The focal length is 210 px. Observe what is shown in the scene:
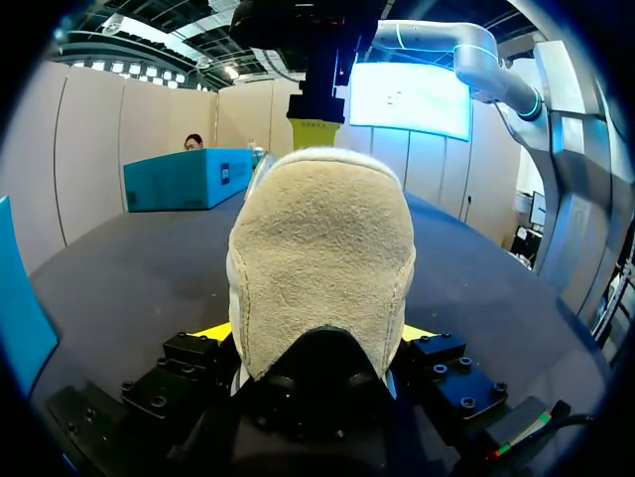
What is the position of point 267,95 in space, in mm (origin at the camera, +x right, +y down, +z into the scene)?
(-589, -1802, 2060)

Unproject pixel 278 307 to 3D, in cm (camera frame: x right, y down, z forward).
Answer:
(-1.4, 2.4, 7.6)

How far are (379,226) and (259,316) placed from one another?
5.8cm

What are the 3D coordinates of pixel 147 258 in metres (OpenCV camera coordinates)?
(-0.228, 0.021, 0.217)

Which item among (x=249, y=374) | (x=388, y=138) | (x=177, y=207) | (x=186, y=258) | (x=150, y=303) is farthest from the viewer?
(x=388, y=138)

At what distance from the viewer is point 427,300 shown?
180 mm

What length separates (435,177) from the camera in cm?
192.2

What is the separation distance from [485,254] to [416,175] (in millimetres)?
2008

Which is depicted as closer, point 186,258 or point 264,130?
point 186,258

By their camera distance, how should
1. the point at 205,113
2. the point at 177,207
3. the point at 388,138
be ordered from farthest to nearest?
the point at 205,113, the point at 388,138, the point at 177,207

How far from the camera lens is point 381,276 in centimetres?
7.8

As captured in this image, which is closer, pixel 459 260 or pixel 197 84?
pixel 459 260

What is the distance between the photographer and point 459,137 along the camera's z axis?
4.024ft

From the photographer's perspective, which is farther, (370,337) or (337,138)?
(337,138)

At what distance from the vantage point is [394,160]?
2.002 m

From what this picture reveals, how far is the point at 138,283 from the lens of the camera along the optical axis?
168mm

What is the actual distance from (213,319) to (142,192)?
0.491 metres

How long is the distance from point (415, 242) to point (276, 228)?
0.295m

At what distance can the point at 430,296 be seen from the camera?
18.6 centimetres

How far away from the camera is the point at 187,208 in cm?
42.5

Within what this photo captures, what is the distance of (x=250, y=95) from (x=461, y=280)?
112.91 inches

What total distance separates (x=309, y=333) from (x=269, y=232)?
0.131 feet

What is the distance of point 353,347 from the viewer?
67mm
